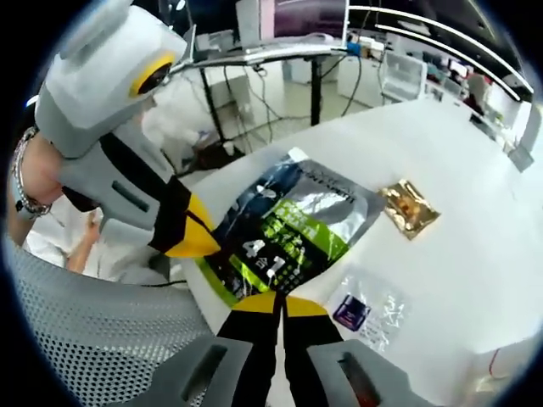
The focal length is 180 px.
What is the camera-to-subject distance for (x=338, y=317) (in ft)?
0.350

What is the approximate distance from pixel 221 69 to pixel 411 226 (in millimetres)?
1675

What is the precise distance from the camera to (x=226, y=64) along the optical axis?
23.8 cm

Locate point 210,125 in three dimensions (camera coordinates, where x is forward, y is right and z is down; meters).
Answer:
(1.319, -0.609, -0.745)

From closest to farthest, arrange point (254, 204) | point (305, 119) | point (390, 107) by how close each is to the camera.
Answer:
point (254, 204) → point (390, 107) → point (305, 119)

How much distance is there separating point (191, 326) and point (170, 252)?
6.2cm

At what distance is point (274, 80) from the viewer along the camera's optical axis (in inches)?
57.53

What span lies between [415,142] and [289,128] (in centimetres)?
168.6

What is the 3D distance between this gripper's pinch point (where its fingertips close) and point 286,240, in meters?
0.037

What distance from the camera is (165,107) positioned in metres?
0.955

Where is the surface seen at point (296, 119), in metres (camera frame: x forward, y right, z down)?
(1.865, 0.164, -1.070)

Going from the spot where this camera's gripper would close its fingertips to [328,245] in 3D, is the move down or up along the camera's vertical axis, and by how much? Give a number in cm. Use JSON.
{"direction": "up", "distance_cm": 2.9}

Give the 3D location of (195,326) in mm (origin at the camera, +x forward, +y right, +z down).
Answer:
(109, -68, 90)

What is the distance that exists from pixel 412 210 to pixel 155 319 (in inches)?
9.79

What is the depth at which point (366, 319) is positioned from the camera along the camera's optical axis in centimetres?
10.3

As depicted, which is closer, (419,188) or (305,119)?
(419,188)

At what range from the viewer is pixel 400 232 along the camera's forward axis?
143 mm

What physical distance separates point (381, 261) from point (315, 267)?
5.8cm

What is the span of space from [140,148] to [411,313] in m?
0.233

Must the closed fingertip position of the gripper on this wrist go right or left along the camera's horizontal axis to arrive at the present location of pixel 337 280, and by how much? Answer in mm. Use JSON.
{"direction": "right", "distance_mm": 30}

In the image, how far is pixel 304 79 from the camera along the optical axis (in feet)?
8.721

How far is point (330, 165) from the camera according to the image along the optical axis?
20.3 cm

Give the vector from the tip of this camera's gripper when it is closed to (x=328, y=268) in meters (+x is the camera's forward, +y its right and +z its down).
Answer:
(0.000, 0.024, -0.013)

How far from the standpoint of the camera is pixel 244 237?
0.485ft

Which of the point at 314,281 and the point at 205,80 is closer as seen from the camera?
the point at 314,281

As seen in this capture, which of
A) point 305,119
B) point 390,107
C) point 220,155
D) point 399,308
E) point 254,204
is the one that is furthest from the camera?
point 305,119
